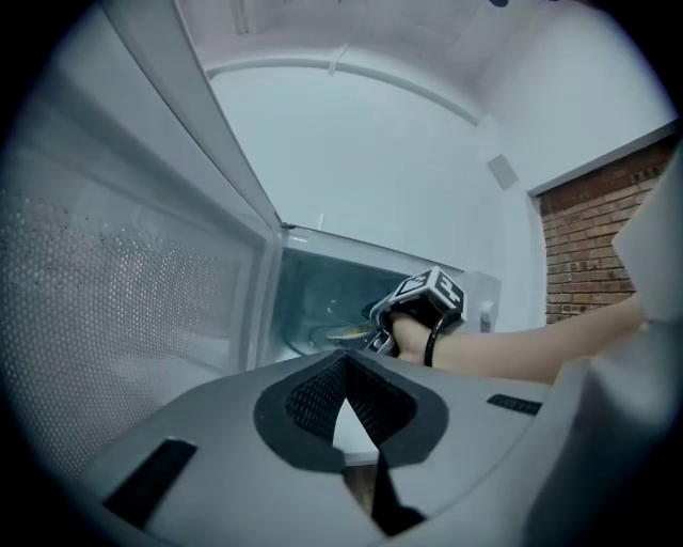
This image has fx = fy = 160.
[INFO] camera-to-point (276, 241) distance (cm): 19.3
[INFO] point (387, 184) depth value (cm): 59.7
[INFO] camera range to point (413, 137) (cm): 64.7
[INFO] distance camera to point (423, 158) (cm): 63.8
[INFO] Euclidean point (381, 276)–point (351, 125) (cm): 78.6
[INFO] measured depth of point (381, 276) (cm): 24.8
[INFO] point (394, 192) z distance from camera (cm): 59.7
